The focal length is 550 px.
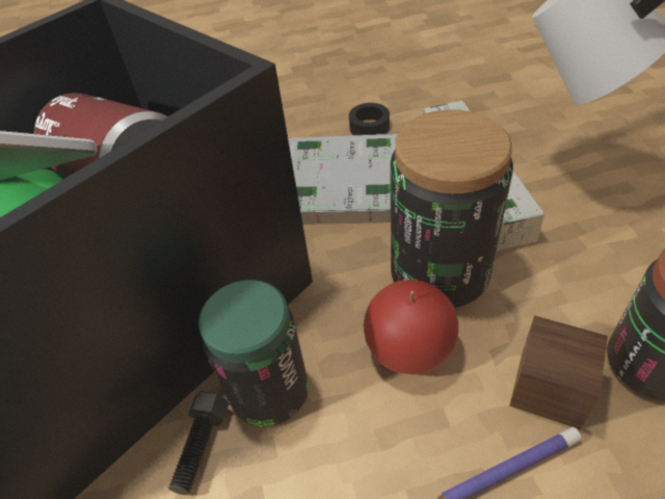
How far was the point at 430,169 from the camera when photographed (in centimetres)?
37.3

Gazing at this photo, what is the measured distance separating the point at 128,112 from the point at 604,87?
0.36 m

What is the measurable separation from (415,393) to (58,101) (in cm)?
34.7

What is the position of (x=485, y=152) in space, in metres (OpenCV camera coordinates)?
(0.106, -0.068, 0.381)

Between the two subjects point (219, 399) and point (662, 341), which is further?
point (219, 399)

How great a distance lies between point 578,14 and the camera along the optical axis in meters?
0.42

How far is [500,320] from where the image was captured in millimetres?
463

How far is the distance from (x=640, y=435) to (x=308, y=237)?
322 millimetres

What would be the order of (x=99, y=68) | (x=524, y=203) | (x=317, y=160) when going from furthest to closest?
(x=317, y=160), (x=524, y=203), (x=99, y=68)

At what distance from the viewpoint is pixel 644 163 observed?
1.894 ft

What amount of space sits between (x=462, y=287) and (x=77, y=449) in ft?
1.01

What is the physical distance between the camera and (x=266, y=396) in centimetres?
37.7

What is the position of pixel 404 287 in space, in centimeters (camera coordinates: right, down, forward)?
(5.4, 2.8, 41.2)

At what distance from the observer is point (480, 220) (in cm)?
39.4

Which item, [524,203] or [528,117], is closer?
[524,203]

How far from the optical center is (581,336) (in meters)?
0.39

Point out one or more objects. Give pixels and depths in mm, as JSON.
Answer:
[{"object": "jar", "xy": [449, 201], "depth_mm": 378}, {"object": "cube", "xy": [560, 372], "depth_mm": 372}]

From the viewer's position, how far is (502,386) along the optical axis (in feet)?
1.39
